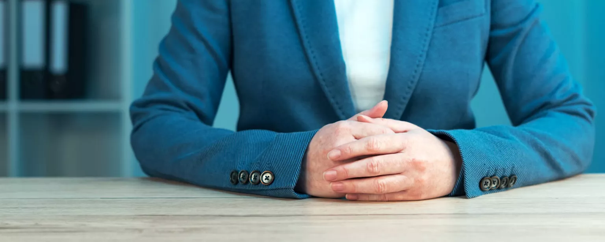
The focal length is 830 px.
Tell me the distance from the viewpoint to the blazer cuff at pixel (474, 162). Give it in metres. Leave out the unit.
0.939

